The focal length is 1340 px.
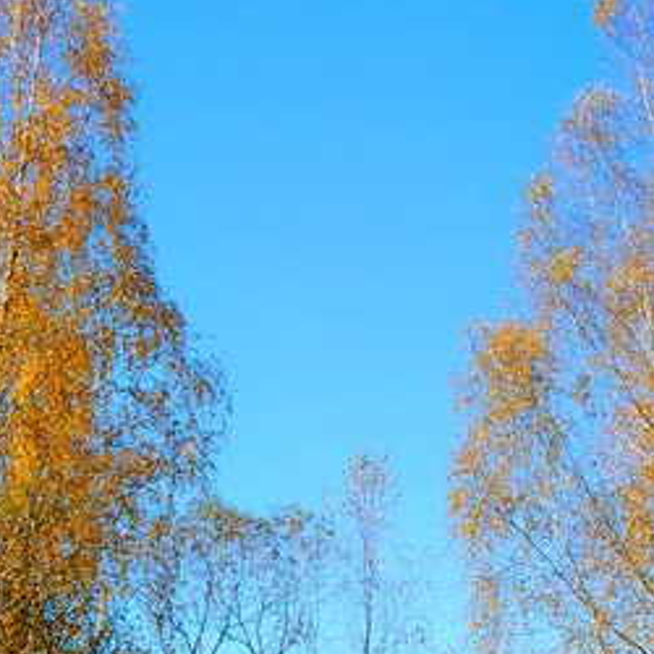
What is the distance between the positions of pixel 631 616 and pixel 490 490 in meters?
2.12

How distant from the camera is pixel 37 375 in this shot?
15.1m

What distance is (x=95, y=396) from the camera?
16.0m

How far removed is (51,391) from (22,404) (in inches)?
16.7

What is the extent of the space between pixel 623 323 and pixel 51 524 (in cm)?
683

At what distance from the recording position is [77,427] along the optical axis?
1526cm

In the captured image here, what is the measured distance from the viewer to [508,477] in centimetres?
1493

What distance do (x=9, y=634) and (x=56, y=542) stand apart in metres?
1.10

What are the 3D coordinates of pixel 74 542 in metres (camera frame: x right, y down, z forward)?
(-2.82, 2.44, 15.27)

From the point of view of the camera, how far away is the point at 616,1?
16532 millimetres

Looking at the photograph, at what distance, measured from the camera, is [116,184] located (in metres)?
16.9

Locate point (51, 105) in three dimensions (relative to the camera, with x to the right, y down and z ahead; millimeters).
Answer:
(-3257, -2602, 16865)

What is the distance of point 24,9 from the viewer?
1745 centimetres

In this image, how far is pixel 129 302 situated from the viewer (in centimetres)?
1658

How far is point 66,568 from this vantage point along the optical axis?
15058 mm

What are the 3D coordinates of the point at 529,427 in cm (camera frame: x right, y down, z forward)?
(231, 114, 1510)

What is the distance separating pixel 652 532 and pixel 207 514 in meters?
5.03
